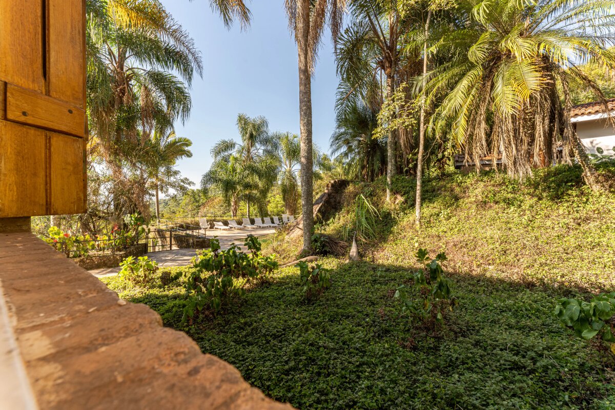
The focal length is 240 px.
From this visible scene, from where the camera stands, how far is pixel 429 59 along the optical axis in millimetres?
7879

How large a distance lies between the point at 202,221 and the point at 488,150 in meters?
17.8

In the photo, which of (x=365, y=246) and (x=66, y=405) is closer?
(x=66, y=405)

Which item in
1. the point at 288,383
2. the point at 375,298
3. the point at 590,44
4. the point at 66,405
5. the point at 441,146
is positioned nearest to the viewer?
the point at 66,405

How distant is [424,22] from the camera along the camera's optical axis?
7.16 metres

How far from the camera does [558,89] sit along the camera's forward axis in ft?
22.9

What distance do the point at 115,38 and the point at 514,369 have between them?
11750 millimetres

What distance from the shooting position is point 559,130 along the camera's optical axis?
20.3 ft

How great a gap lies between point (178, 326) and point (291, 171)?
1940 centimetres

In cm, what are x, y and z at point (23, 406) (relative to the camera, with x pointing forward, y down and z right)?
(37, 32, -45)

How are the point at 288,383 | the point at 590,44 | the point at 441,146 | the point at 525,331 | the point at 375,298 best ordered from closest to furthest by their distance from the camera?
1. the point at 288,383
2. the point at 525,331
3. the point at 375,298
4. the point at 590,44
5. the point at 441,146

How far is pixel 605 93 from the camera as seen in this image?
37.3ft

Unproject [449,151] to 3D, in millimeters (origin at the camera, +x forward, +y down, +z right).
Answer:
(8992, -2016, 5405)

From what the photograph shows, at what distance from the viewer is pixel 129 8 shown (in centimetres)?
680

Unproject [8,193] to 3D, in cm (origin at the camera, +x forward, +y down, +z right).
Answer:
(137, -7, -173)

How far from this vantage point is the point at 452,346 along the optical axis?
2496mm

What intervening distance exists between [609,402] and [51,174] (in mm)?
4270

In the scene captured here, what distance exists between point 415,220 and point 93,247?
9.20 meters

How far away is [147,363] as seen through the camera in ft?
1.57

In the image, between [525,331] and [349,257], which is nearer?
[525,331]

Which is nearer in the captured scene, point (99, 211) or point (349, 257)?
point (349, 257)

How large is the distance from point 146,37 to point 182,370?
34.4 feet

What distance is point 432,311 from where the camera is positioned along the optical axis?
2775mm
